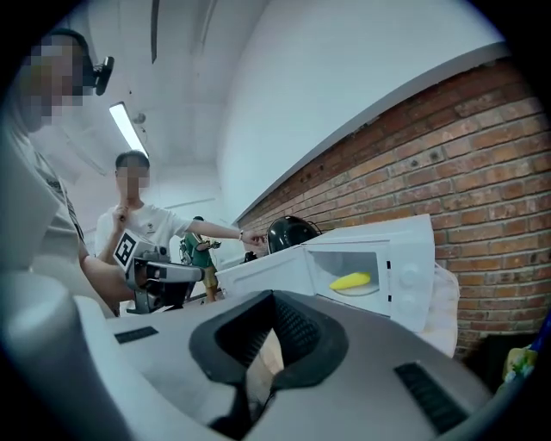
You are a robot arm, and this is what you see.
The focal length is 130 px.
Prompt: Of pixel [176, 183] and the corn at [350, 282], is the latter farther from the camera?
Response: no

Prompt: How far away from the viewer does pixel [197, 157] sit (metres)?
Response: Maybe 2.398 m.

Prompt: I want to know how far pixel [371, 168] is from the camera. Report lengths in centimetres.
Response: Estimated at 46.1 cm.

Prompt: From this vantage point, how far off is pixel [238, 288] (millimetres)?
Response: 426 mm, roughly.

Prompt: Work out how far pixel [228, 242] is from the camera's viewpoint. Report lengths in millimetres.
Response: Depth: 2554 mm.

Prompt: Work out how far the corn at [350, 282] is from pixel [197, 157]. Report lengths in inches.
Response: About 127.5 in.

